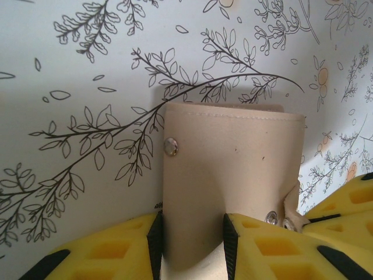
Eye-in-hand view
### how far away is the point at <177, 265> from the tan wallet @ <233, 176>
My estimate is 41mm.

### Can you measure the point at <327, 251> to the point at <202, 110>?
About 55mm.

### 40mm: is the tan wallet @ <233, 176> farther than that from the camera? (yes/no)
Yes.

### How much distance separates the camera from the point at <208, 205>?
It's roughly 87mm from the lens.

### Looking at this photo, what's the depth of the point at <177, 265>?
Close to 89mm.

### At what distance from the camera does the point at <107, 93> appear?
I'd say 76mm.

